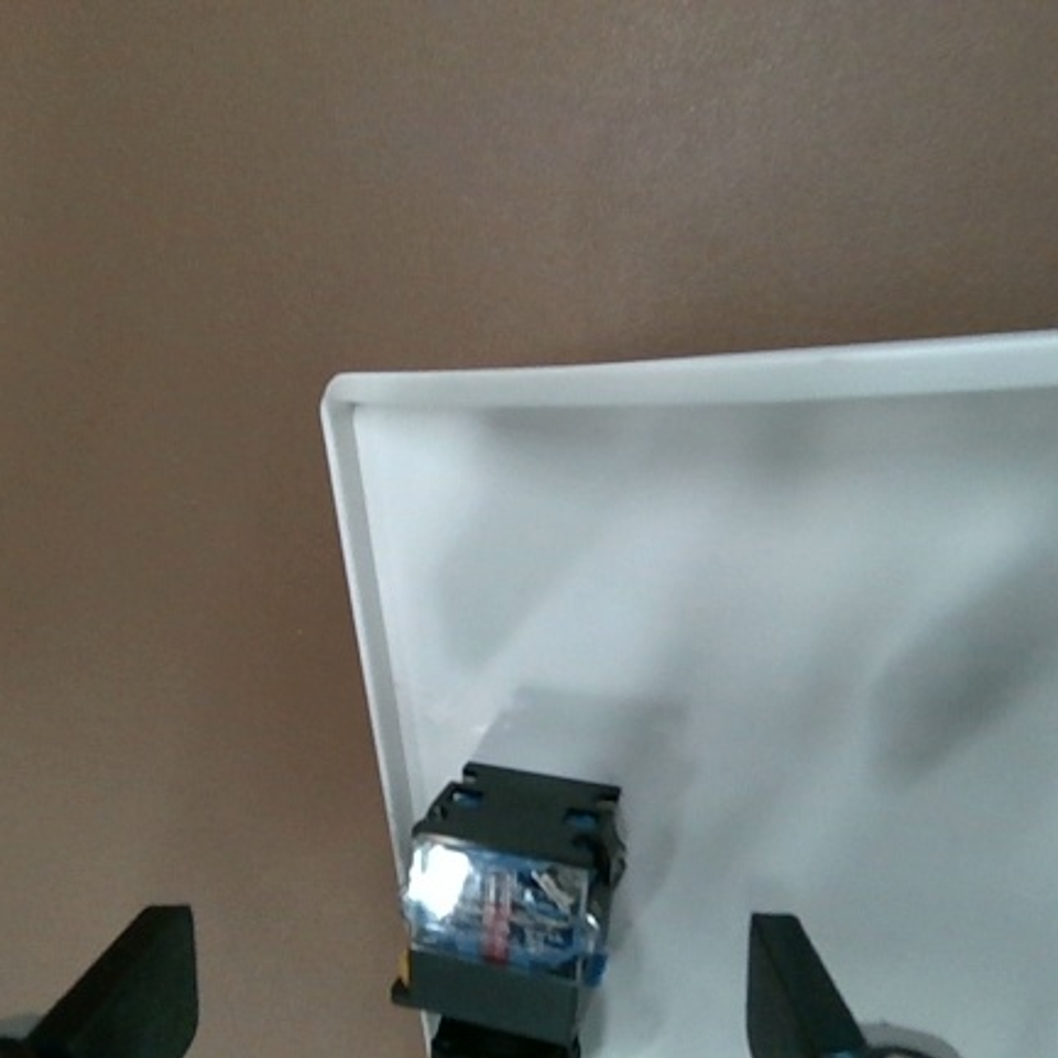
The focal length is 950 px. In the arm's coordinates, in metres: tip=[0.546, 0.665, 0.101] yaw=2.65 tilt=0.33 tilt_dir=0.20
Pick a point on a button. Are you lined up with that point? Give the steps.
Button: pixel (510, 919)
Going straight down, the gripper lands at: (493, 909)
Error right in the image ≈ 0.003 m
Error up in the image ≈ -0.002 m
Image right, in the arm's axes = (cos(yaw), sin(yaw)) = (cos(2.65), sin(2.65)) = (-0.882, 0.472)
Image up, in the arm's axes = (-sin(yaw), cos(yaw)) = (-0.472, -0.882)
Move = error right × image right + error up × image up = 0.003 × (-0.882, 0.472) + (-0.002) × (-0.472, -0.882) = (-0.002, 0.003) m
Target = tip + move = (0.546, 0.665) + (-0.002, 0.003) = (0.544, 0.668) m
Distance to move = √((-0.002)² + 0.003²) = 0.004 m
Lined up (within 0.02 m)? 0.004 < 0.02, so yes
